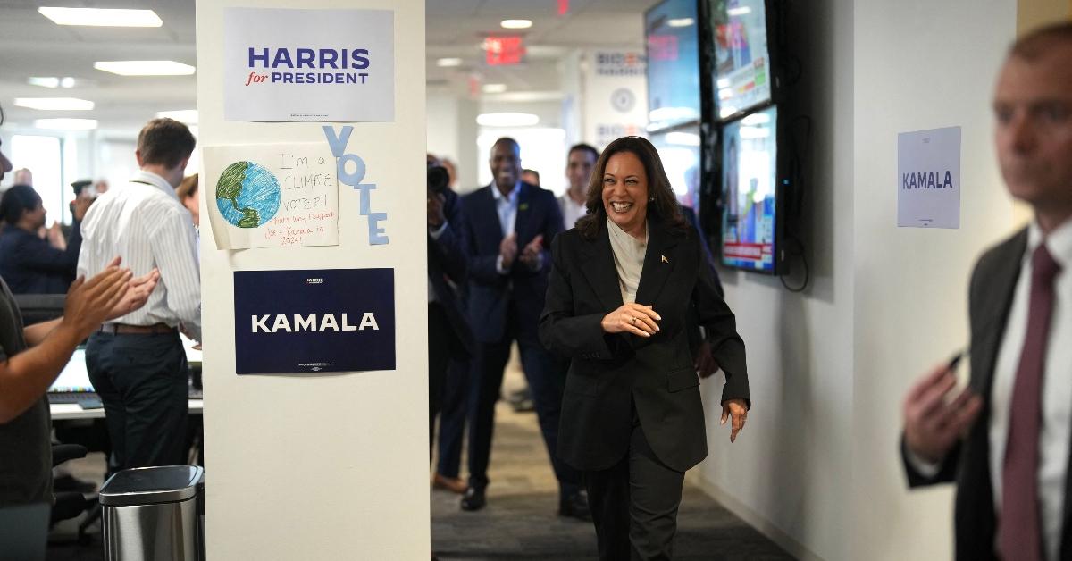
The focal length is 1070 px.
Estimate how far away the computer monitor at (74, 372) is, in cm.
444.1
